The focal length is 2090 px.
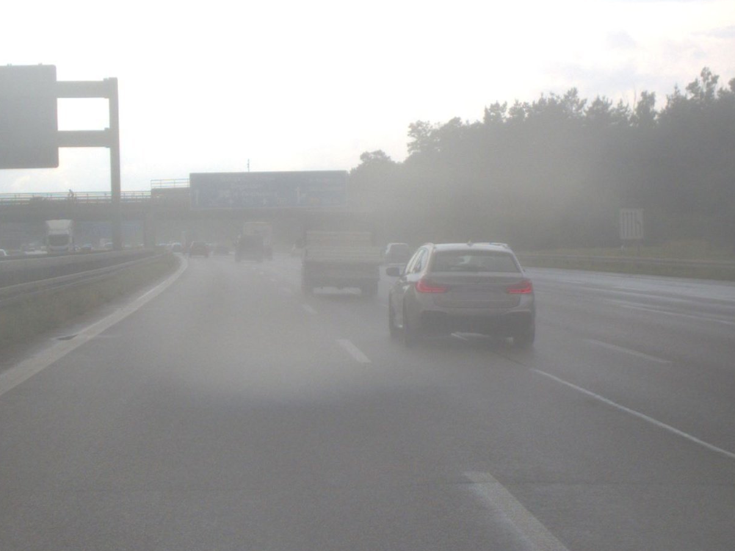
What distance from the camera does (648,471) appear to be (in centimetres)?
1366

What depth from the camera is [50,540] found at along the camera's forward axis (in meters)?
10.3

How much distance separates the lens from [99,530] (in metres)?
10.9

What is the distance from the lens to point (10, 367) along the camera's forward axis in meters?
24.3

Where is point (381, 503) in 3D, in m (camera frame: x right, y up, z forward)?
(0.08, -1.28, 11.81)

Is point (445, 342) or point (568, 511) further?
point (445, 342)

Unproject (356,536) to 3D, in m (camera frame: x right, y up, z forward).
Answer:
(-0.06, -1.30, 10.47)

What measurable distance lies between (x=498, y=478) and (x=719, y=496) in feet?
4.92

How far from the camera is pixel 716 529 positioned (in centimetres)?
1092

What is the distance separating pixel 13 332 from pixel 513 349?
23.2ft

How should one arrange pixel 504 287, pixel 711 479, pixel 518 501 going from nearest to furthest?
pixel 518 501, pixel 711 479, pixel 504 287

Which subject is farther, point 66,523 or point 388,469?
point 388,469

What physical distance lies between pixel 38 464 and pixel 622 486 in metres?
3.85

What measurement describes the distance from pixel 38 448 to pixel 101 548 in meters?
4.79

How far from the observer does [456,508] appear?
11.9 meters

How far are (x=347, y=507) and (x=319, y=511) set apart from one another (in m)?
0.18

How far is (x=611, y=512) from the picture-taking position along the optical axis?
11.6m

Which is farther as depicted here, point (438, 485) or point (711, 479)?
point (711, 479)

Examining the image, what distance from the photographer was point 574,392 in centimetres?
2770

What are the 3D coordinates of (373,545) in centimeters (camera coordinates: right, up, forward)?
(3, -131, 1024)

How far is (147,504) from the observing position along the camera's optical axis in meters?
12.1

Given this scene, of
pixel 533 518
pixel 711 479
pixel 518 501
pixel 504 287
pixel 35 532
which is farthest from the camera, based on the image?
pixel 504 287

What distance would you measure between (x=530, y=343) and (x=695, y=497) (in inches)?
611
